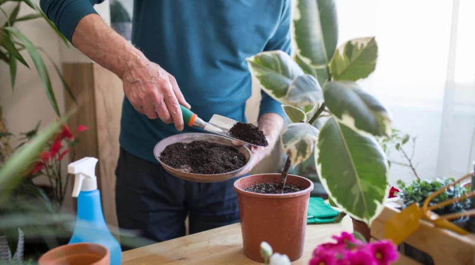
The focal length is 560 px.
Prompt: What's the overall length of the shallow clay dish at (199, 137)?
(1) 0.24 meters (2) 0.48 meters
Response: 1

Prompt: I need the actual distance from the terracotta flower pot at (273, 216) to the bottle nozzle at (84, 174), not the on-screen one.
(1) 0.40 meters (2) 0.07 meters (3) 0.22 meters (4) 0.12 meters
Response: 1

Prompt: Report the longest visible dimension of the bottle nozzle at (84, 174).
(1) 0.08 meters (2) 0.14 meters
Response: 1

Prompt: how wide would u say the terracotta flower pot at (273, 216) is
(1) 0.17 meters (2) 0.10 meters
Response: 1

Prompt: Is the breadth of the bottle nozzle at (84, 174) smaller than 0.09 meters?
(1) Yes (2) No
Response: 1

Prompt: Give me the range from the camera to the bottle nozzle at (84, 174).
(1) 1.60 meters (2) 1.12 meters
Response: 2

